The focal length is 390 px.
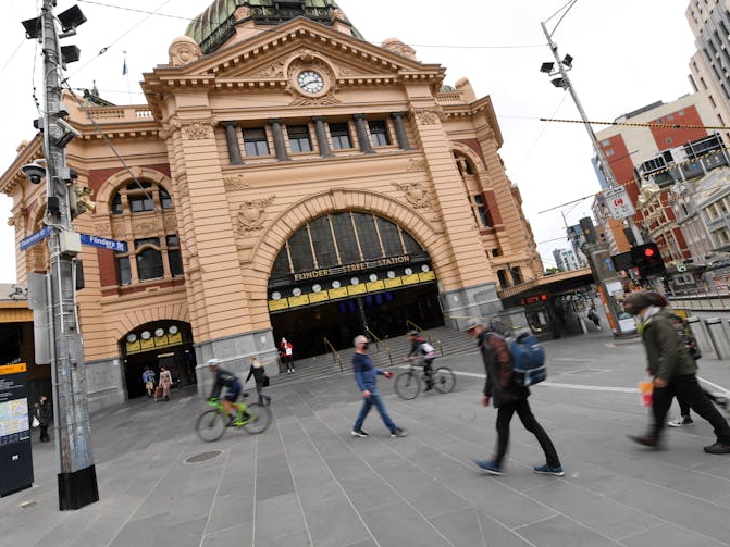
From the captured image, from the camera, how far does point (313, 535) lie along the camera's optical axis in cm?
429

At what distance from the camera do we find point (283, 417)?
457 inches

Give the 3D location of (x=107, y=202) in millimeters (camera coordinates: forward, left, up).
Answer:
(24654, 16700, 4560)

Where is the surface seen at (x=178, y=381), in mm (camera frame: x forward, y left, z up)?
(27240, 13214, -7635)

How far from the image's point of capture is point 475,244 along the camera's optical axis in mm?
26933

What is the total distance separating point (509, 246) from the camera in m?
32.6

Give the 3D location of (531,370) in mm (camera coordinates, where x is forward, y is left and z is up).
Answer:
(4835, -1991, -1167)

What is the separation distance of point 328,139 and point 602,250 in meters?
17.7

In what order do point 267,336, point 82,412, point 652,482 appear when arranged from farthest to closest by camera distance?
point 267,336 > point 82,412 > point 652,482

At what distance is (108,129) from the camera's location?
24750 mm

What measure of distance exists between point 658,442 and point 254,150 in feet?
83.8

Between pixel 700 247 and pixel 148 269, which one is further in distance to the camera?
pixel 700 247

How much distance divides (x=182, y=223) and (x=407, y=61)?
1936cm

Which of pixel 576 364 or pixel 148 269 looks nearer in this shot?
pixel 576 364

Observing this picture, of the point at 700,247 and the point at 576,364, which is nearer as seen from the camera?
the point at 576,364

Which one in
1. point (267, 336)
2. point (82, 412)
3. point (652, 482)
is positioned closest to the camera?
point (652, 482)

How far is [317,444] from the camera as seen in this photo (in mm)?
8100

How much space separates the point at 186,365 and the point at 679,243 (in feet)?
282

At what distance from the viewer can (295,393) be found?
637 inches

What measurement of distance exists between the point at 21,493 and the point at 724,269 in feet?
232

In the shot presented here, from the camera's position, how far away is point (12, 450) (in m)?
8.02

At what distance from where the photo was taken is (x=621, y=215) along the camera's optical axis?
12766 mm

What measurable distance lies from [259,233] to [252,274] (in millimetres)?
2611
